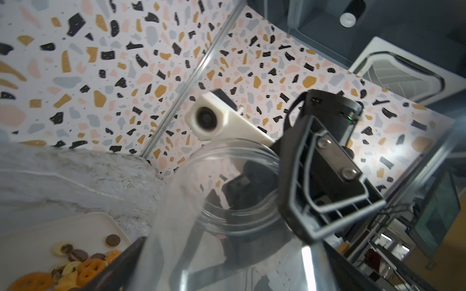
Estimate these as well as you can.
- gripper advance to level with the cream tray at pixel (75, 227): 187 millimetres
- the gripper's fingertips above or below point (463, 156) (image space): below
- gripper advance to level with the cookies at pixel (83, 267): 107 millimetres
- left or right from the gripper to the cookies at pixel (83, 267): left
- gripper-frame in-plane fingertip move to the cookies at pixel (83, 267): left 258 millimetres, down 211 millimetres
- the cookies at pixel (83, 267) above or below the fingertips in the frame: below
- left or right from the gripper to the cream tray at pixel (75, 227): left
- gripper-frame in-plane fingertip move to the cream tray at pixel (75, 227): left 340 millimetres, down 212 millimetres
